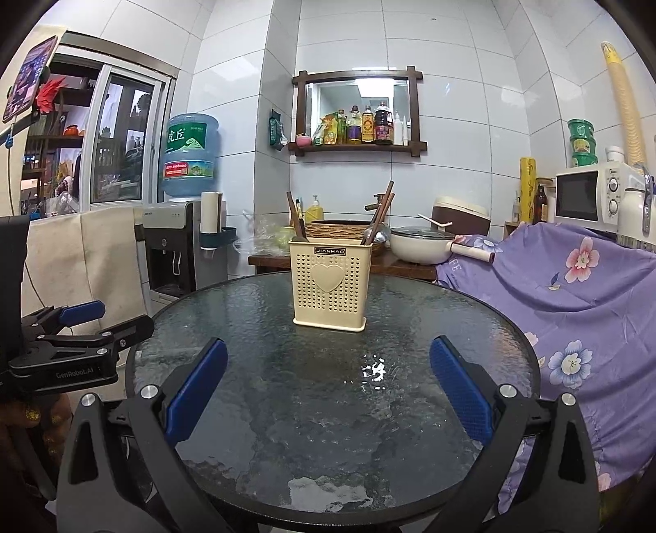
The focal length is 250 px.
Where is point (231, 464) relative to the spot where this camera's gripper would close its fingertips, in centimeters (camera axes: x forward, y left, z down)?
(3.6, 8.9, 14.7)

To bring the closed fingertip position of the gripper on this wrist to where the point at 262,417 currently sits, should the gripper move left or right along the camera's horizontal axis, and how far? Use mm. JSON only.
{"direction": "left", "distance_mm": 72}

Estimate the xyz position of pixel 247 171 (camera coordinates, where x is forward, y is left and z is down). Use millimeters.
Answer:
(1076, 369, -430)

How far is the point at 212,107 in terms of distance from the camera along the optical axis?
41.21 inches

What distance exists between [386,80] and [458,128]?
510mm

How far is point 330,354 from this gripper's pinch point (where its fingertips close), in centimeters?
26.4

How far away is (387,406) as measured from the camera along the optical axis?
10.09 inches

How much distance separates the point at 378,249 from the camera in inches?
42.98

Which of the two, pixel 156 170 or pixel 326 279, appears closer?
pixel 326 279

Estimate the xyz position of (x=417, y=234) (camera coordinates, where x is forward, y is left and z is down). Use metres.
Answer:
(0.913, -0.340, -0.115)

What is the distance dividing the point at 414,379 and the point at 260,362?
22.0 centimetres

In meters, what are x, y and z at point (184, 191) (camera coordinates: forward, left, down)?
(0.957, 0.632, -0.325)

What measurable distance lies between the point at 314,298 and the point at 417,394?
0.25m

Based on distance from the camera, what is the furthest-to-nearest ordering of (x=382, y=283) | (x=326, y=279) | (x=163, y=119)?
(x=163, y=119), (x=382, y=283), (x=326, y=279)

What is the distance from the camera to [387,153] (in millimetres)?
1283

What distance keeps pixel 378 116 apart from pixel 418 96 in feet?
1.00

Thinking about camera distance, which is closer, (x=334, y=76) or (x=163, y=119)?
(x=163, y=119)

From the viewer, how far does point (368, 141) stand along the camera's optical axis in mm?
1214

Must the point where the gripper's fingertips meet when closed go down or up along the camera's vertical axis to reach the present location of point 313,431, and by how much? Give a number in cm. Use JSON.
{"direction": "down", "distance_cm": 13.6}

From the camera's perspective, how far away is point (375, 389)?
289 millimetres

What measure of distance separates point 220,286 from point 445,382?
2.226 feet

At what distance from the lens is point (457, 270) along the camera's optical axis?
2.870 ft

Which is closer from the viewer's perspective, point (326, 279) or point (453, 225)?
point (326, 279)

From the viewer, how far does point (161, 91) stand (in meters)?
0.89

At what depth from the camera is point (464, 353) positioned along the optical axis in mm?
351

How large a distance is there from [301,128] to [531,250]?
136.7cm

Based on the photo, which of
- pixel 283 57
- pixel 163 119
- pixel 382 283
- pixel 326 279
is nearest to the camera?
pixel 326 279
